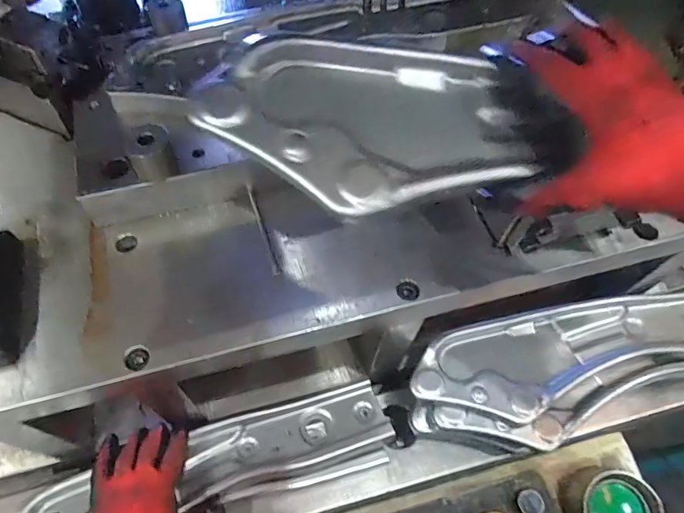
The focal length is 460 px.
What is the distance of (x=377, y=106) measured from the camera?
0.328m

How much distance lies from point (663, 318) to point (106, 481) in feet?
2.103

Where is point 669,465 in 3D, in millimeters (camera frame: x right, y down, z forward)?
(904, 587, 1358)

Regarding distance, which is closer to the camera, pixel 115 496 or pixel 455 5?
pixel 115 496

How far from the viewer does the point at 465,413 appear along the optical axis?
0.507 meters

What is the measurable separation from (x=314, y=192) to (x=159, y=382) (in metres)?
0.343

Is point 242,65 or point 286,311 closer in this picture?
point 242,65

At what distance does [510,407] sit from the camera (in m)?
0.502

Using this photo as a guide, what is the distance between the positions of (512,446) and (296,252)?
0.320m

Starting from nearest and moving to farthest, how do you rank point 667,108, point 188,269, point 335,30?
point 667,108
point 188,269
point 335,30

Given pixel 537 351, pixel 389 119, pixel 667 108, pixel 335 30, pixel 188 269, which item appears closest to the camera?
pixel 667 108

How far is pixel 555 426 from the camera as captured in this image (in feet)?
1.666

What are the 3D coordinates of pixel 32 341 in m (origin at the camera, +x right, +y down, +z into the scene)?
(-0.268, 0.074, 0.368)

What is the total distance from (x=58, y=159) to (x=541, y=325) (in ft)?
1.934

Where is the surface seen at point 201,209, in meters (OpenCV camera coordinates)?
(-0.133, -0.044, 0.419)

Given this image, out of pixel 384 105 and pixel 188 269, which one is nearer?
pixel 384 105

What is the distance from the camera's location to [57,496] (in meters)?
0.469

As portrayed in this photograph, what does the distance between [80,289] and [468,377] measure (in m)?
0.410

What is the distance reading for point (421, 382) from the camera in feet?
1.688

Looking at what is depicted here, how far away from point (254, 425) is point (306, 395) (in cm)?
7.2

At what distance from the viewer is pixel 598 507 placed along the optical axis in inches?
23.32

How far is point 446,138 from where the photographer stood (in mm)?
322

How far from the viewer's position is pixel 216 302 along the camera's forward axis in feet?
1.332
